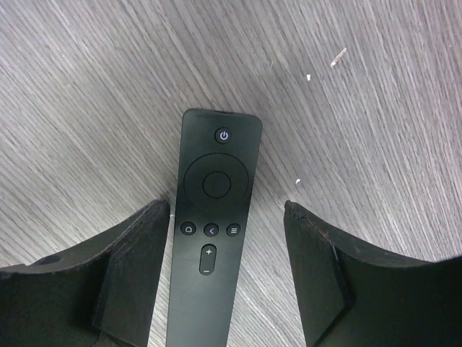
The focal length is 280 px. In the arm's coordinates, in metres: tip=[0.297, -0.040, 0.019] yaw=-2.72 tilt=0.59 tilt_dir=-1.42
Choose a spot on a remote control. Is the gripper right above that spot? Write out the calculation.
Remote control: pixel (220, 141)
Where the gripper would land: (225, 209)
Error right in the picture ≈ -0.004 m
Error up in the picture ≈ 0.038 m
Picture right, in the arm's axes = (cos(yaw), sin(yaw)) = (cos(-2.72), sin(-2.72)) = (-0.912, -0.409)
Picture up, in the arm's axes = (-sin(yaw), cos(yaw)) = (0.409, -0.912)
Move = error right × picture right + error up × picture up = -0.004 × (-0.912, -0.409) + 0.038 × (0.409, -0.912) = (0.019, -0.033) m
New position = tip + move = (0.297, -0.040) + (0.019, -0.033) = (0.316, -0.073) m
Length of the move = √(0.019² + (-0.033)²) = 0.038 m
Lined up (within 0.02 m)? 0.038 ≥ 0.02, so no
